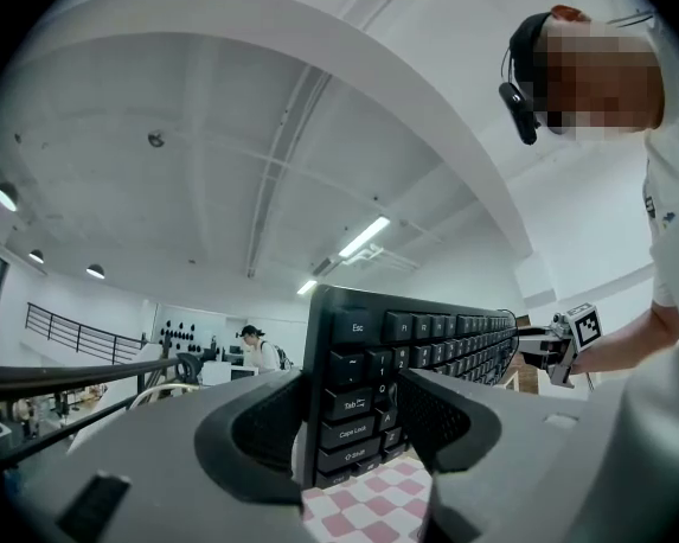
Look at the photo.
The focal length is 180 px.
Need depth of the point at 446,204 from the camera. 265 cm
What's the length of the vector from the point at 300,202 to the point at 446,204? 251 cm
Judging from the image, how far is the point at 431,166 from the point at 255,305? 624 cm
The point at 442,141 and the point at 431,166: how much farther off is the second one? 137 cm
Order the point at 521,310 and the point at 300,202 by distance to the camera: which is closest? the point at 521,310
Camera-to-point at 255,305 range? 594 cm
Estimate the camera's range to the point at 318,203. 306 cm
